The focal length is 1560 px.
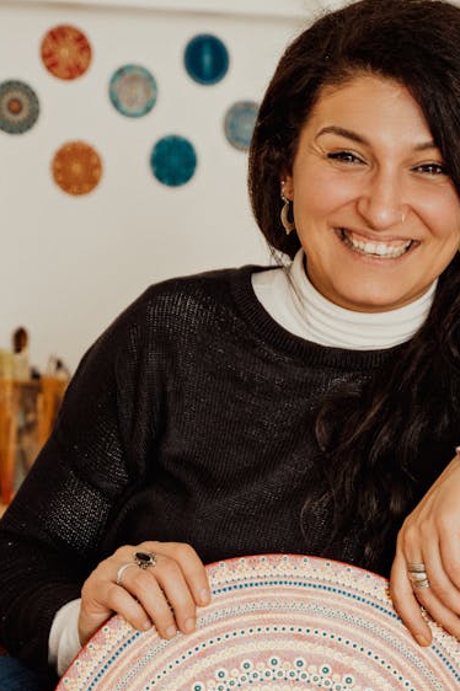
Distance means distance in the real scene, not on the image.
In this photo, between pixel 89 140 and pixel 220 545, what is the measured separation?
1320 millimetres

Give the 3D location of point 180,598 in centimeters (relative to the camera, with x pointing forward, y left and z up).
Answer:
(118, 4, -19)

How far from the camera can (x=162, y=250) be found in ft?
8.70

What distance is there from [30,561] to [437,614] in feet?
1.49

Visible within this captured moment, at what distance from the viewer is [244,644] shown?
1188 millimetres

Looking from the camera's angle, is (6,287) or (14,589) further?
(6,287)

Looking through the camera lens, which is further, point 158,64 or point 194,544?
point 158,64

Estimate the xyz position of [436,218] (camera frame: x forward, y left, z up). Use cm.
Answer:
(140, -18, 11)

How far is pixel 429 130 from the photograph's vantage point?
1.38 meters

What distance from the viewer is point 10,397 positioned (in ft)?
7.72

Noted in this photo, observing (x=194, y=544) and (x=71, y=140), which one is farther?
(x=71, y=140)

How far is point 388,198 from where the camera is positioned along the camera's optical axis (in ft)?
4.58

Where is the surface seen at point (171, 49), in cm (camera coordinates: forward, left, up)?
(264, 10, 49)

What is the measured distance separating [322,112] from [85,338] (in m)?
1.21

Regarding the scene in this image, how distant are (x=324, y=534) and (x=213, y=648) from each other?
0.21 metres

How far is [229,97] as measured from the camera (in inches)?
106

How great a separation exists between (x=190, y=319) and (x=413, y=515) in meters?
0.37

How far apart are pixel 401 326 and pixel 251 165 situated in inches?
10.1

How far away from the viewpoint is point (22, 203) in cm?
255

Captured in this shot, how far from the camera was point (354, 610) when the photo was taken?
1190mm

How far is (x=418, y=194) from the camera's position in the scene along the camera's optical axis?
1.40m
